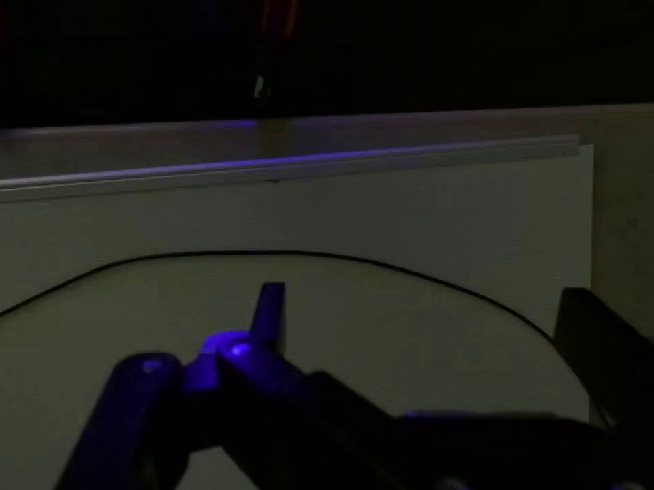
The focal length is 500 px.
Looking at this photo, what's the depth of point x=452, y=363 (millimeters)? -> around 492 millimeters
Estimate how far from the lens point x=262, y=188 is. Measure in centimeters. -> around 45.2 centimeters
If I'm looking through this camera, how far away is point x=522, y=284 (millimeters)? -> around 480 millimeters
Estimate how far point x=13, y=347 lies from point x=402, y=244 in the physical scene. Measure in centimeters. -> around 37.2 centimeters
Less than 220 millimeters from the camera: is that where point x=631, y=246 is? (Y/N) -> N
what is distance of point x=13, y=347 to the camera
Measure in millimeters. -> around 466 millimeters
